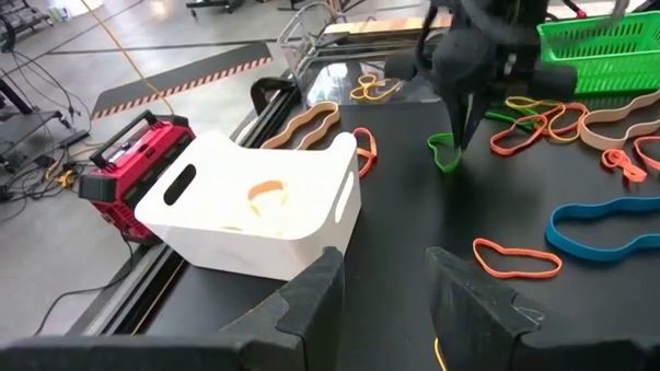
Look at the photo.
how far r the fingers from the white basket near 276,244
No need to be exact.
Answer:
19 centimeters.
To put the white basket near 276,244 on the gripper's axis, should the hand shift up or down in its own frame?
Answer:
Down.
